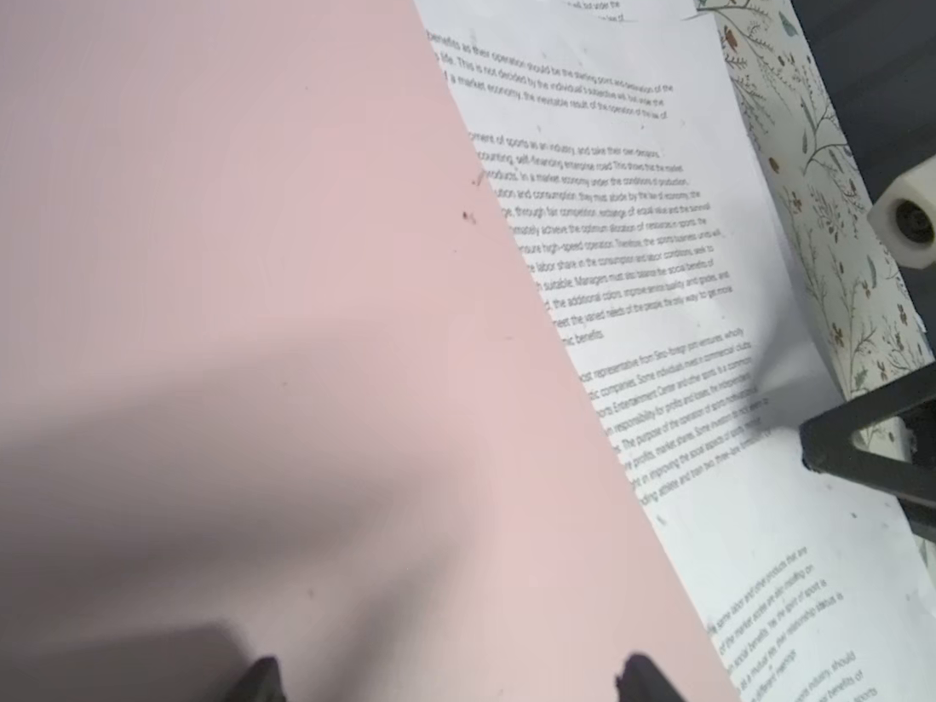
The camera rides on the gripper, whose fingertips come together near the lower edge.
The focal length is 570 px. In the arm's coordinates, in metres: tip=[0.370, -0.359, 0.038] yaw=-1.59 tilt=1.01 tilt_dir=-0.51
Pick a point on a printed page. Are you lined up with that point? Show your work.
Printed page: pixel (598, 108)
Spot straight below the gripper: (375, 683)
Error right in the image ≈ 0.086 m
Error up in the image ≈ 0.176 m
Image right, in the arm's axes = (cos(yaw), sin(yaw)) = (cos(-1.59), sin(-1.59)) = (-0.019, -1.000)
Image up, in the arm's axes = (-sin(yaw), cos(yaw)) = (1.000, -0.019)
Move = error right * image right + error up * image up = 0.086 * (-0.019, -1.000) + 0.176 * (1.000, -0.019) = (0.174, -0.089) m
New position = tip + move = (0.370, -0.359) + (0.174, -0.089) = (0.544, -0.448) m
Length of the move = sqrt(0.174^2 + (-0.089)^2) = 0.195 m
Lined up (within 0.02 m)? 0.195 >= 0.02, so no
